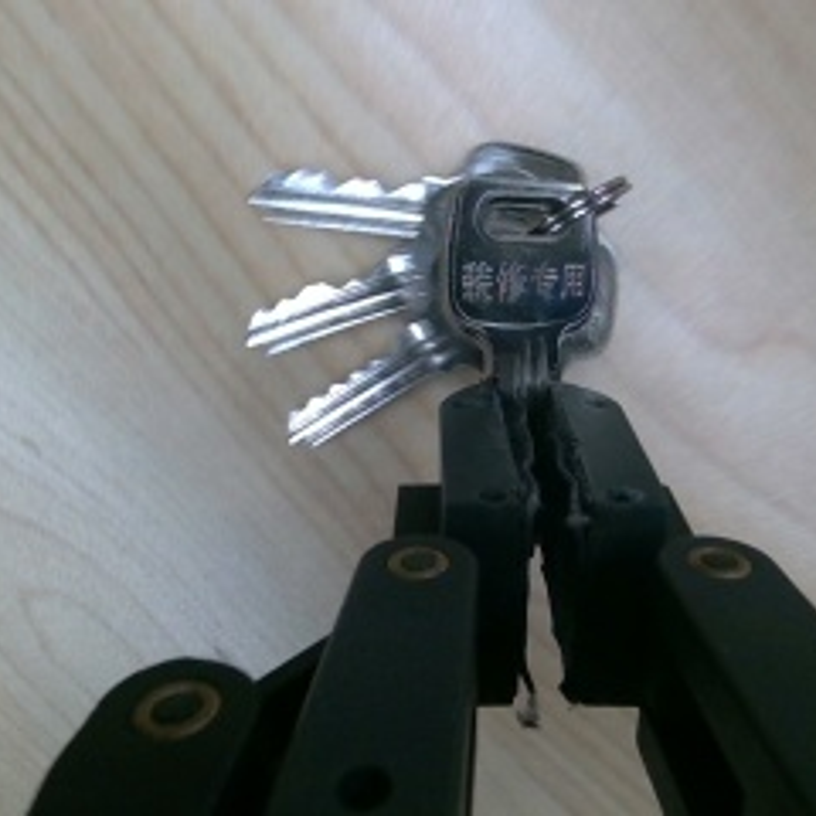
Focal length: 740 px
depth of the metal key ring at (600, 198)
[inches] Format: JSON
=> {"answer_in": 4.7}
